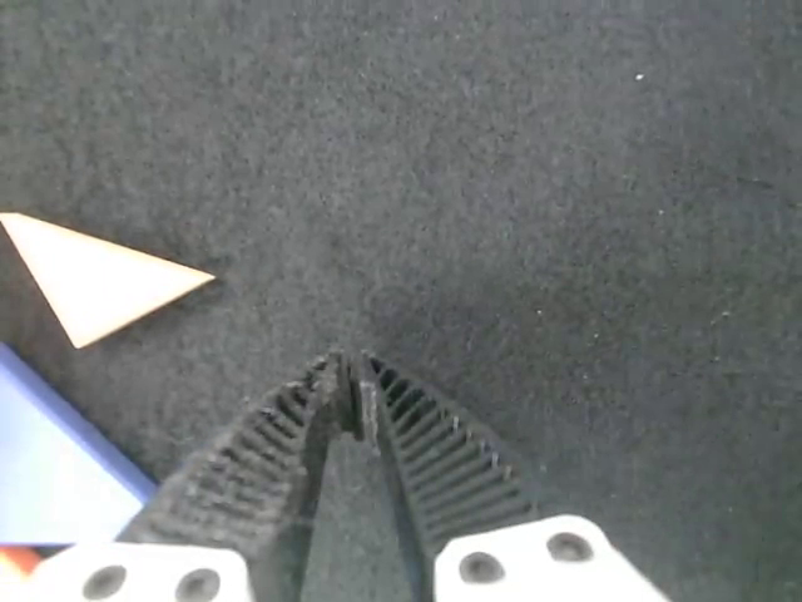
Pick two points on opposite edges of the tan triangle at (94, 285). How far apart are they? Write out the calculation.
Real size ≈ 2.5 cm
Edge pixels: (75, 347), (108, 243)
Size in pixels = √((108 − 75)² + (347 − 243)²) = 109 px
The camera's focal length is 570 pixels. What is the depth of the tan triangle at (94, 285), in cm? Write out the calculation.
Depth = focal length × real size / size in pixels = 570 × 2.5 / 109 = 13.1 cm
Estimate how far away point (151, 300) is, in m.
0.133
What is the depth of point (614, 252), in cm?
13.7
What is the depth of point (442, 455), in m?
0.095
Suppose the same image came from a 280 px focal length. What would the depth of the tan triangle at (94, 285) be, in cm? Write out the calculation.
Depth = focal length × real size / size in pixels = 280 × 2.5 / 109 = 6.4 cm
